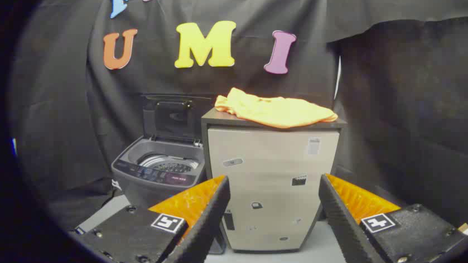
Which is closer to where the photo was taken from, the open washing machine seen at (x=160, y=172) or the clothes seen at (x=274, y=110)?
The clothes

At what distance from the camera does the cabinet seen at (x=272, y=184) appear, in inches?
20.2 in

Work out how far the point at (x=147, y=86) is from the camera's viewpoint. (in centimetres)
106.0 cm

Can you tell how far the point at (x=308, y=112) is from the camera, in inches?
17.7 in

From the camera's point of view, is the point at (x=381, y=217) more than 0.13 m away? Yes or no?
No

